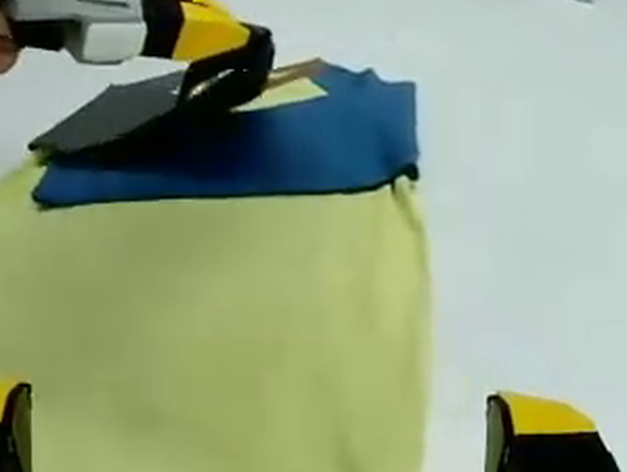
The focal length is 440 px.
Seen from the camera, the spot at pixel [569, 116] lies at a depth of 0.345 m.
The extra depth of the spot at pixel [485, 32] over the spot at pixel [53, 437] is 0.337 m.
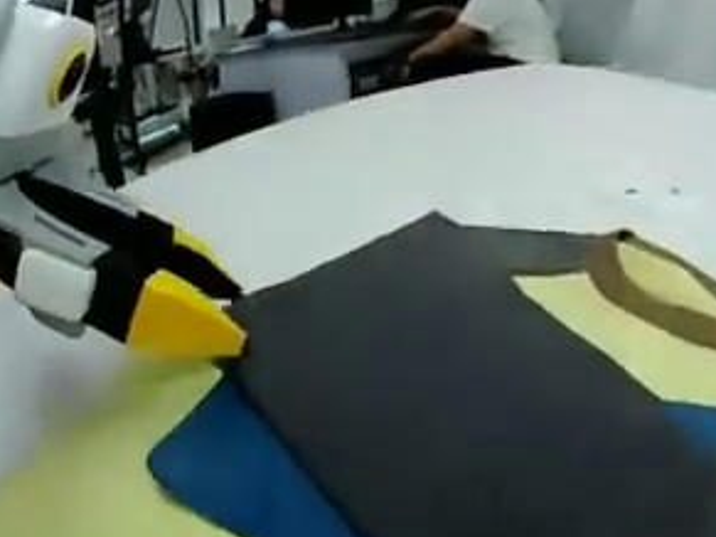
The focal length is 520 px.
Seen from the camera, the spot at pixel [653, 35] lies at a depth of 1.908 m.
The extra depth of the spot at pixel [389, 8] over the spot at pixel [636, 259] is 3.179 m.
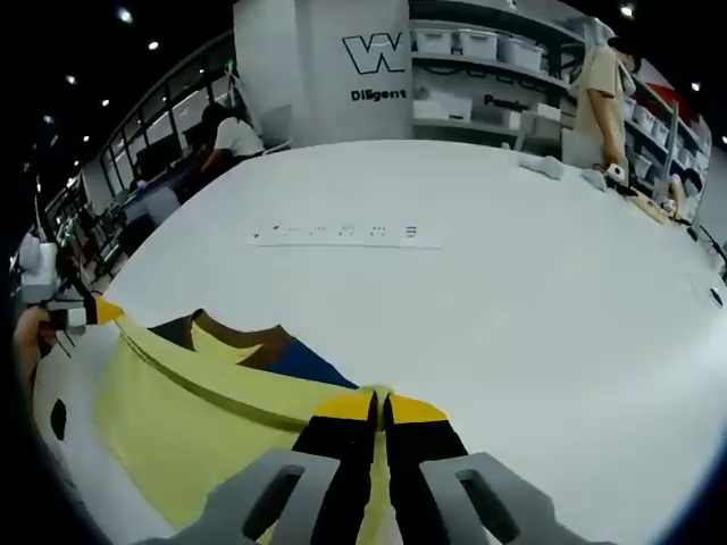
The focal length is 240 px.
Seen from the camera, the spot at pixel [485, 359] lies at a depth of 0.173 m.
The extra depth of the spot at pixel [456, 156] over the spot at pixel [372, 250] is 0.272 m.
